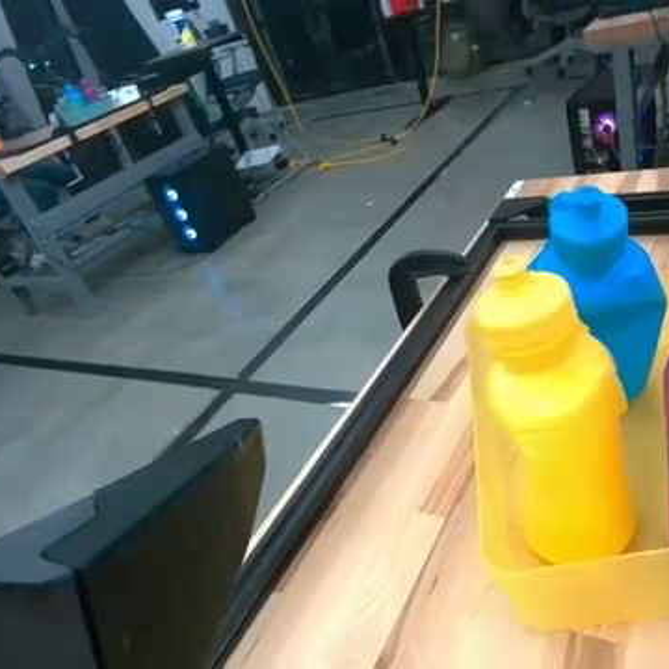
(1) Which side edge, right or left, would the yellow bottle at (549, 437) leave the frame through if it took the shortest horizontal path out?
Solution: right
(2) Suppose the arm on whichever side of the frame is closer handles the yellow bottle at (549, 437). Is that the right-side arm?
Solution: yes
